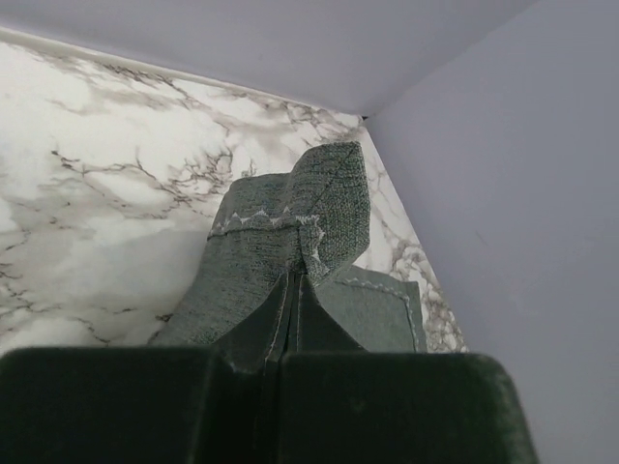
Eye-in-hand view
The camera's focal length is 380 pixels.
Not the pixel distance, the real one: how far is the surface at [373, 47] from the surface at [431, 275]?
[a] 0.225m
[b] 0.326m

[b]

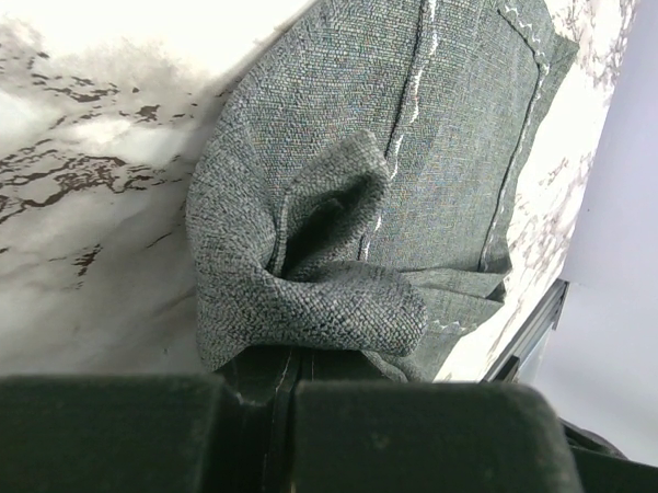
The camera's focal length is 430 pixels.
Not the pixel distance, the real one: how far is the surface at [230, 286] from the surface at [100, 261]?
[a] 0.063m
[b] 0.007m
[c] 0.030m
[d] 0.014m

[c]

